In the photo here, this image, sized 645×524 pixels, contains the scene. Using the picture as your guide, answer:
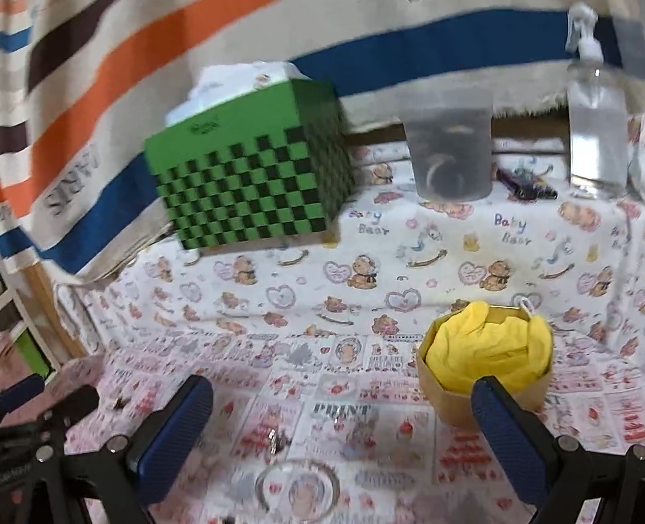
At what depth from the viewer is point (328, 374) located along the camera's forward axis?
0.964 feet

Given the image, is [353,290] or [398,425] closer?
[398,425]

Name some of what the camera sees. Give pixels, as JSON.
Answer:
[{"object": "clear bangle", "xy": [298, 494]}, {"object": "yellow-lined box", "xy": [488, 369]}]

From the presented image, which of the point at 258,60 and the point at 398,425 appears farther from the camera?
the point at 258,60

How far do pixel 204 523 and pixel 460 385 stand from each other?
0.766 ft

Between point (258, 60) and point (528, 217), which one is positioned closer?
point (528, 217)

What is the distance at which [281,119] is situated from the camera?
0.218 metres

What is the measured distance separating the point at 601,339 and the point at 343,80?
412mm

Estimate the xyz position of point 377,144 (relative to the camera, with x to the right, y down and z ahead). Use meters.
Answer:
(0.064, -0.142, 0.346)

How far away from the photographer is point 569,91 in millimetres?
201

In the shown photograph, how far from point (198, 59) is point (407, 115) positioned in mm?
268

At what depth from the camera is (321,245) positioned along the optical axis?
0.292 meters

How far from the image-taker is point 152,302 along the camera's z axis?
413mm

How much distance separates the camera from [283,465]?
0.208 meters

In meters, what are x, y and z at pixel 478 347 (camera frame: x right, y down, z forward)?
(0.145, 0.078, 0.252)

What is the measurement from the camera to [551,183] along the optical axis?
0.248m

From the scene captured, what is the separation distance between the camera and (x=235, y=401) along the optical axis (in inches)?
11.01

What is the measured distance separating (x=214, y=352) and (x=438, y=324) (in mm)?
272
